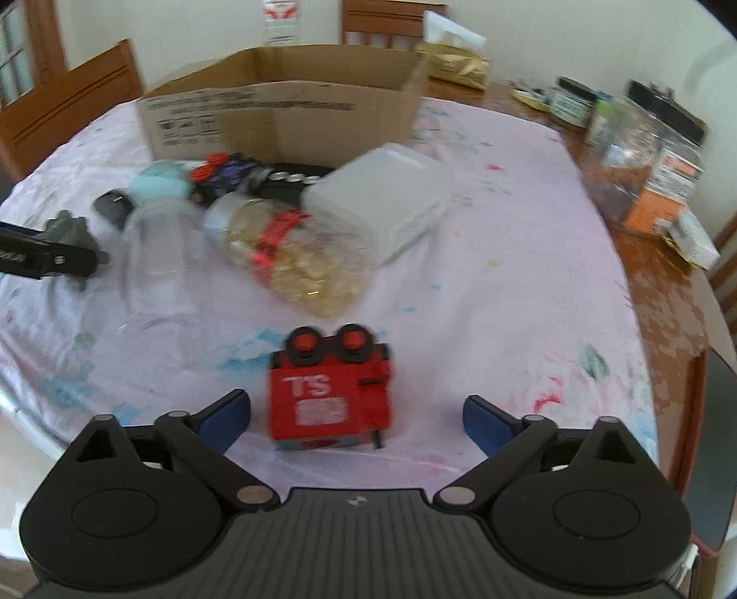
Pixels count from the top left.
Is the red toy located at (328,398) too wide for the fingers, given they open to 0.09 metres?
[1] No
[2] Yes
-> [1] No
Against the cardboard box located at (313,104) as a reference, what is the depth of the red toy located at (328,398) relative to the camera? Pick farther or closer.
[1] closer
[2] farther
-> [1] closer
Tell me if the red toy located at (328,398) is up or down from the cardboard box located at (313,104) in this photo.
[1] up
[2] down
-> [2] down
